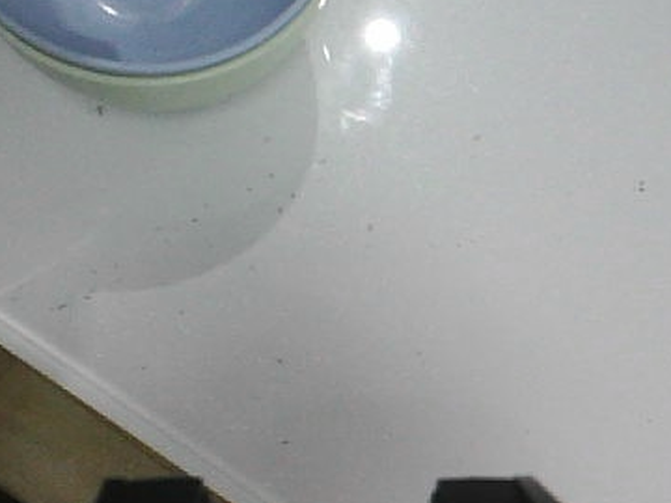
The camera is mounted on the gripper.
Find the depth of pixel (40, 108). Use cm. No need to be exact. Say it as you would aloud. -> thirty-five centimetres
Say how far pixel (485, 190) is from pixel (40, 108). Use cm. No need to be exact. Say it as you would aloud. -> seventeen centimetres
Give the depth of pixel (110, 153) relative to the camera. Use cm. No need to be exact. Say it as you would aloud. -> thirty-five centimetres
